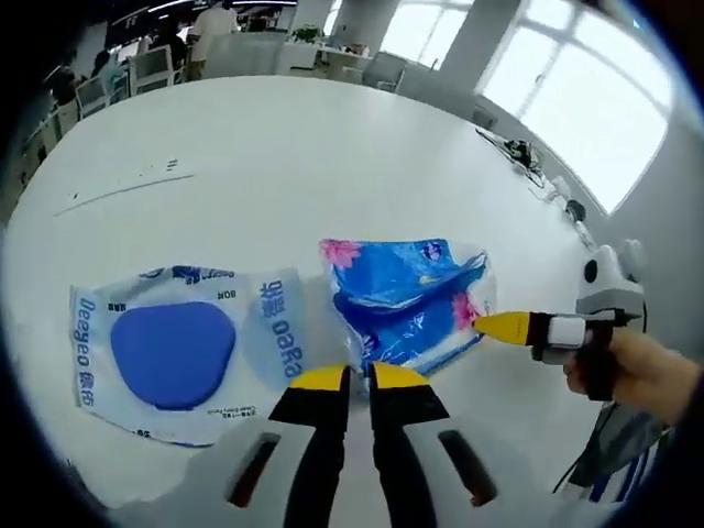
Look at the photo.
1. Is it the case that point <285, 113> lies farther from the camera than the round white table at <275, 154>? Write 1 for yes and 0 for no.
1
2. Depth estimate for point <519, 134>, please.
Roughly 145.2 centimetres from the viewpoint.
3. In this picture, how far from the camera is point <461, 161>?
About 46.8 centimetres from the camera.
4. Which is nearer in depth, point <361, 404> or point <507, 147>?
Point <361, 404>, by the look of it.
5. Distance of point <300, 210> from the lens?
About 22.6 centimetres.
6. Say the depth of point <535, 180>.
Close to 72.7 centimetres.
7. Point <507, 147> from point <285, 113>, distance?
Close to 109.6 centimetres.
